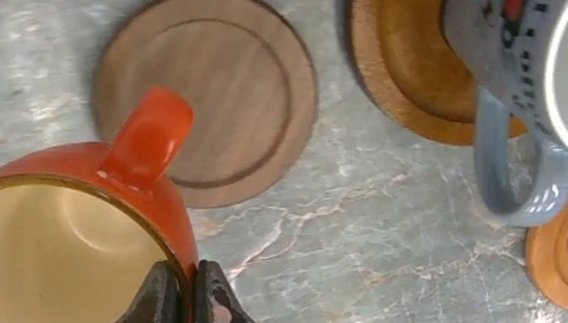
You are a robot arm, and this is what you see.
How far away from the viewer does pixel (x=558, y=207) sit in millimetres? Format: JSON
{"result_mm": 201}
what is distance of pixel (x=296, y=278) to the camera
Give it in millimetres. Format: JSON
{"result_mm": 285}
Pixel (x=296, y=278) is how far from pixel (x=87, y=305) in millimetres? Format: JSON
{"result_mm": 141}
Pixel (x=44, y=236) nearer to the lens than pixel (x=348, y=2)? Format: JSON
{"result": true}
